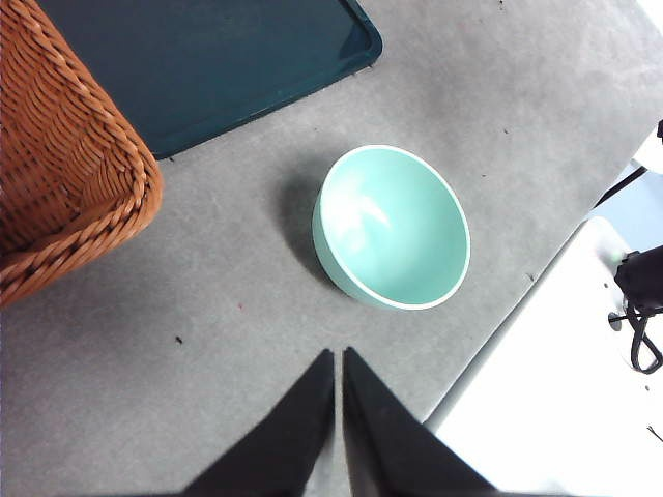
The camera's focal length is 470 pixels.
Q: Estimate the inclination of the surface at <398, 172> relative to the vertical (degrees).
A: 28
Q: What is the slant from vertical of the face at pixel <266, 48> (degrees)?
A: 89
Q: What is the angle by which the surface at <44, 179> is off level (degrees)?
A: 3
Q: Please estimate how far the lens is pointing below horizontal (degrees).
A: 58
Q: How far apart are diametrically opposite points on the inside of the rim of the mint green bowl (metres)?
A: 0.114
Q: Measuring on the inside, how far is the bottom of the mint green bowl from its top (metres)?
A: 0.054
